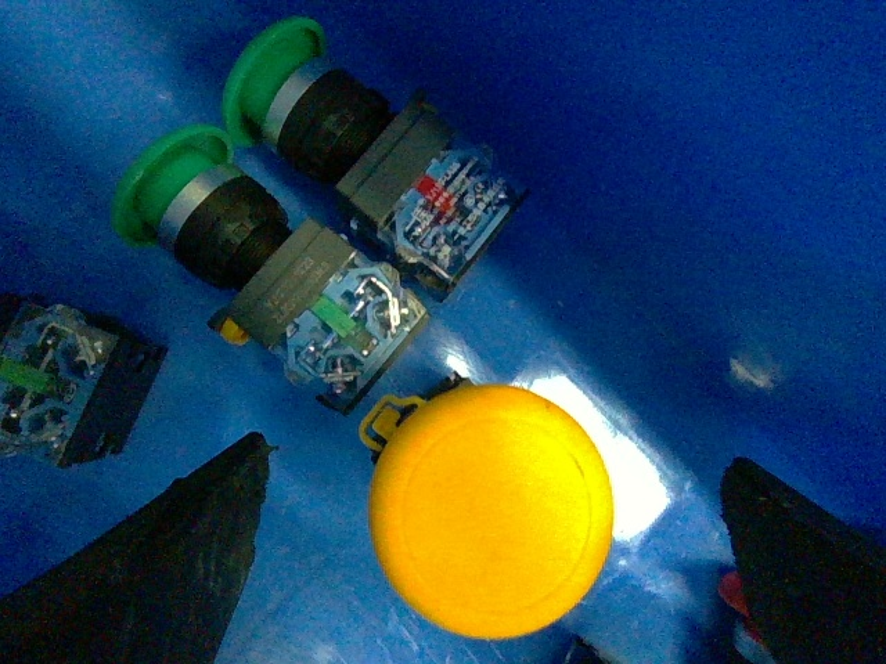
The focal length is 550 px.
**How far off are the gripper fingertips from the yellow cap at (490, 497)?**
2.2cm

